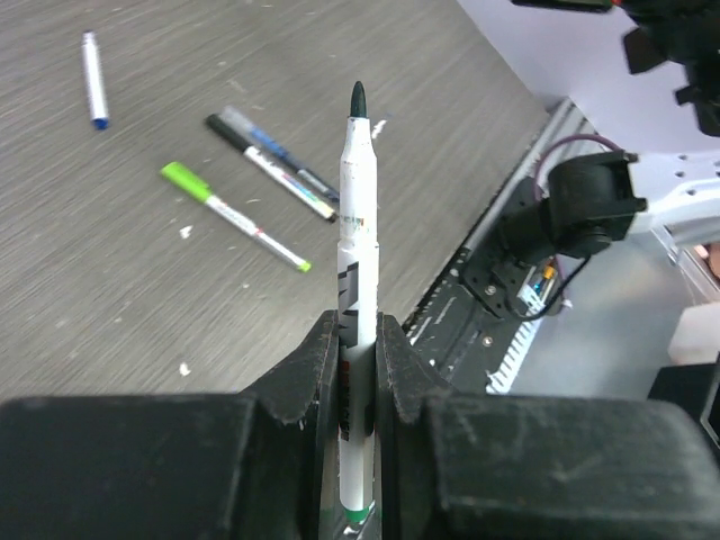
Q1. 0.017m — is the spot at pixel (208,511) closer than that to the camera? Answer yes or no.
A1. no

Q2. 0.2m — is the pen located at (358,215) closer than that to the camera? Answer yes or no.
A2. yes

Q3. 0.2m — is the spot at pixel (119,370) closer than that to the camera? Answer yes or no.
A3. no

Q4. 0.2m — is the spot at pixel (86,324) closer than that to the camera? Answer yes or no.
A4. no

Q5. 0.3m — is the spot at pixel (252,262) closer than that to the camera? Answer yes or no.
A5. no

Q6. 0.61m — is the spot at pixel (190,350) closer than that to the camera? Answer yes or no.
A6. yes

